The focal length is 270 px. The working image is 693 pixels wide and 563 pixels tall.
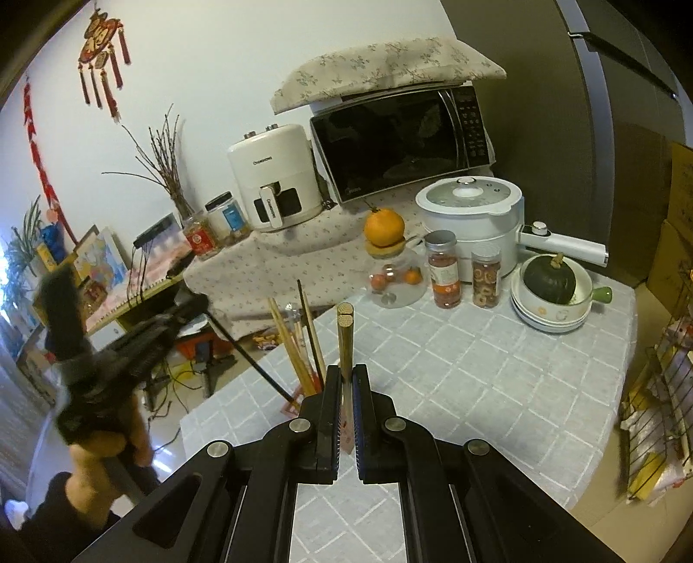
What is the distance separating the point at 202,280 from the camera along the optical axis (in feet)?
2.543

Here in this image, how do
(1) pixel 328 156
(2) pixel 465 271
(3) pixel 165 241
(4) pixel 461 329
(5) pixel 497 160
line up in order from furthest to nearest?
(3) pixel 165 241
(5) pixel 497 160
(1) pixel 328 156
(2) pixel 465 271
(4) pixel 461 329

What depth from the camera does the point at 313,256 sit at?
0.780 meters

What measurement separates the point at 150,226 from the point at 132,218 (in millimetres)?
110

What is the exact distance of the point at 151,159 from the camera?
0.718 metres

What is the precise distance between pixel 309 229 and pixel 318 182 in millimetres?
149

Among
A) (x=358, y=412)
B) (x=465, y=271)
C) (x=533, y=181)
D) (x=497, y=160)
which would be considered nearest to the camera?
(x=358, y=412)

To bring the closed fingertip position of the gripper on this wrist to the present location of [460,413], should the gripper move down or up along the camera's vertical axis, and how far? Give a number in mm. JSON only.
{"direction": "down", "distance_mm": 122}

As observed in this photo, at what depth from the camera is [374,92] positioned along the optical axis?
48.1cm

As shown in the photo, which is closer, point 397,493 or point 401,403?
point 397,493

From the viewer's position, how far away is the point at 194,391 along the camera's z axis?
0.914 metres

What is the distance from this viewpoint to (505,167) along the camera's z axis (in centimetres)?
74.0

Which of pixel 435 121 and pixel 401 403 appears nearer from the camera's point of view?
pixel 401 403

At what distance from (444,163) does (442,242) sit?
0.325 metres

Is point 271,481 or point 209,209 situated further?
point 209,209

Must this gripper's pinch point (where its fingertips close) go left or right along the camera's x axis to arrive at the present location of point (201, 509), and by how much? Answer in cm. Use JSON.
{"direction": "left", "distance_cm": 3.6}

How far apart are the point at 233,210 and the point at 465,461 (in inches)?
32.23

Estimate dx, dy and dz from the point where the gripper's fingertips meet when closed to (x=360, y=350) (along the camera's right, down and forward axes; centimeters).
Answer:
(2.1, 5.0, 37.1)

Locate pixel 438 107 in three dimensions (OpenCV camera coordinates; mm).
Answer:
(225, -488, 502)

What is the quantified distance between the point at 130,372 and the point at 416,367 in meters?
0.403

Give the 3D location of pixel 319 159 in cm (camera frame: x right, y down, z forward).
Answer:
(-7.8, -38.8, 63.6)

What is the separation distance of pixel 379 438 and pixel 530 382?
38.0 cm

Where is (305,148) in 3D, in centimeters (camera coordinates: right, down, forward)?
(-12.3, -44.2, 65.7)

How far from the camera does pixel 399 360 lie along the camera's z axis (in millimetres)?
451

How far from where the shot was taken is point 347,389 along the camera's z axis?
0.122 meters

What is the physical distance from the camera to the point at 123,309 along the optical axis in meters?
0.792

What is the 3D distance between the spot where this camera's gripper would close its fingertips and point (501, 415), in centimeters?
31.0
